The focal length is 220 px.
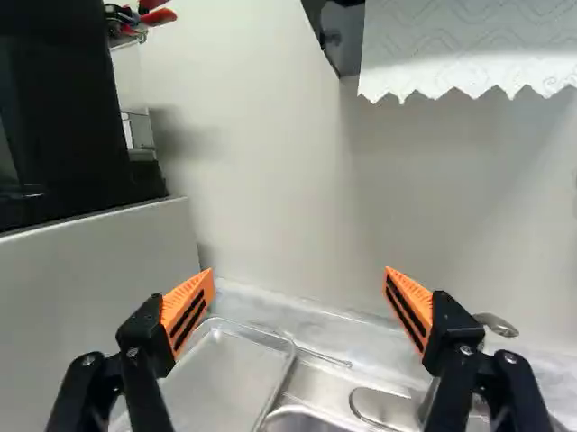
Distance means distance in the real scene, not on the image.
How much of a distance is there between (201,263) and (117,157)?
0.32 meters

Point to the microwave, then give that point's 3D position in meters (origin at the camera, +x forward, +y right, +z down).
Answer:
(77,117), at (0.275, -0.292, -0.147)

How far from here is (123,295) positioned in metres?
0.34

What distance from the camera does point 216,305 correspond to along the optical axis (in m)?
0.55

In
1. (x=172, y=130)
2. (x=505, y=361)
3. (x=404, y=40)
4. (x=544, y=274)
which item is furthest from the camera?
(x=172, y=130)

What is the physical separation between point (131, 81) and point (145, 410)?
0.53m

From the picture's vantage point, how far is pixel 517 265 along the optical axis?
0.32 metres

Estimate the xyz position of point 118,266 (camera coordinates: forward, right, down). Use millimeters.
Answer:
(324, -271, 59)

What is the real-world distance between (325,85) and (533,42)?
271 mm

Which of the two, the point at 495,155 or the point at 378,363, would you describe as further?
the point at 378,363

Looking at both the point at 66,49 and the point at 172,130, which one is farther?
the point at 172,130

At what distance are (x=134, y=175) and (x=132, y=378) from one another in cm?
36.6

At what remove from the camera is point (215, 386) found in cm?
39.1

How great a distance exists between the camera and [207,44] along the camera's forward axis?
399 mm

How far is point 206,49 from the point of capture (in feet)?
1.32

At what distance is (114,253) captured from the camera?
31.5cm

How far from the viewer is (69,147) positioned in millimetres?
273

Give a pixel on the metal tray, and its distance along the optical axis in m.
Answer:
[226,373], 0.416 m

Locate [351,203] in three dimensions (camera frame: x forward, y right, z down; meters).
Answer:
(0.388, 0.097, -0.043)
